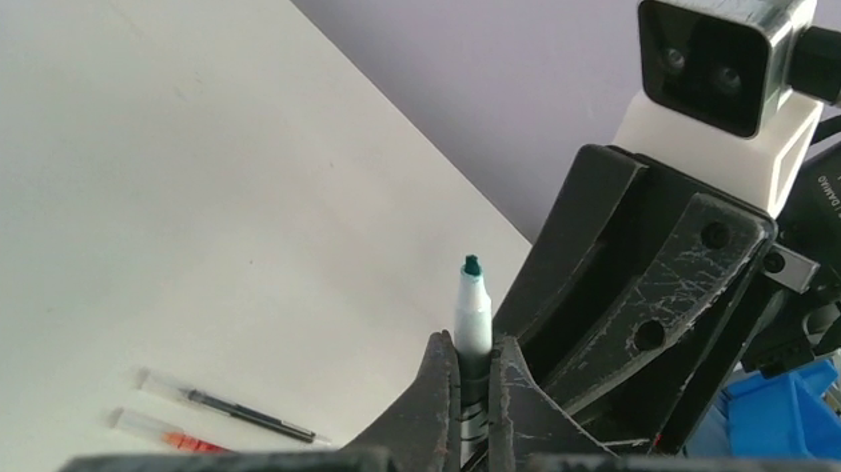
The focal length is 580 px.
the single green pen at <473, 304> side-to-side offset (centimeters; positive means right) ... -0.1
